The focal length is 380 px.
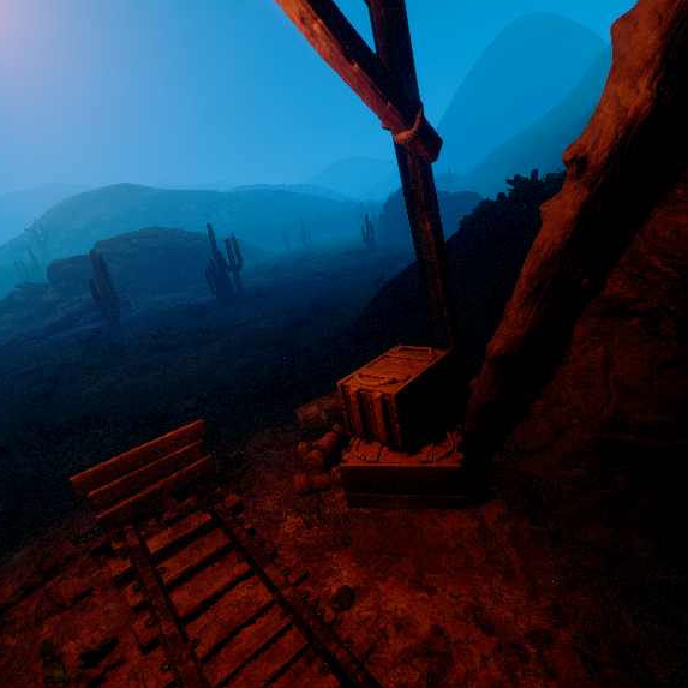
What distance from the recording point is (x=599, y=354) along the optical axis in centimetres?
274

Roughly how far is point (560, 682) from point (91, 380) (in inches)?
479

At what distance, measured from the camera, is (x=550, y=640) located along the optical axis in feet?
7.25

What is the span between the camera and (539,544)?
2.79 m

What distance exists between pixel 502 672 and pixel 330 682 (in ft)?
3.23

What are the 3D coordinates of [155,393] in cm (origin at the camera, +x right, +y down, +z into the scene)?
(-435, 115, 891)

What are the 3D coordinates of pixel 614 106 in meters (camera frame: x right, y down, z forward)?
(1.46, -1.28, 2.09)

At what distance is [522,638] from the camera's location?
2.26 meters

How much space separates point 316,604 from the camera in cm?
269

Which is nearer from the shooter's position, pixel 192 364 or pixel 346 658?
pixel 346 658

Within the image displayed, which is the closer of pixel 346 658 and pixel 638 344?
pixel 346 658

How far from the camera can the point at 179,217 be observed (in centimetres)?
7808

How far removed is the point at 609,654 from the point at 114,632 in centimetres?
335

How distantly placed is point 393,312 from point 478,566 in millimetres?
5056

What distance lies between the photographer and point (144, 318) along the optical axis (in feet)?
64.0

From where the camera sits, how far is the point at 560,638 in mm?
2229

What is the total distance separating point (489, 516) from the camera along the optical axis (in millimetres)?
3105

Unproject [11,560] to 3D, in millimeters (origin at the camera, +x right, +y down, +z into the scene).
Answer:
(-3681, 2398, 4247)

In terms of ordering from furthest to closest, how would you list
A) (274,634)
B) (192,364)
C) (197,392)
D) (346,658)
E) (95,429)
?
(192,364), (197,392), (95,429), (274,634), (346,658)

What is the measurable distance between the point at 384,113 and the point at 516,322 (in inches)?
75.2

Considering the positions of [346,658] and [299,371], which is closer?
[346,658]

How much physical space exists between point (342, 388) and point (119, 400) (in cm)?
737

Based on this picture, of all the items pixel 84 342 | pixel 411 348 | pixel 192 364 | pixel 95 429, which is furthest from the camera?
pixel 84 342
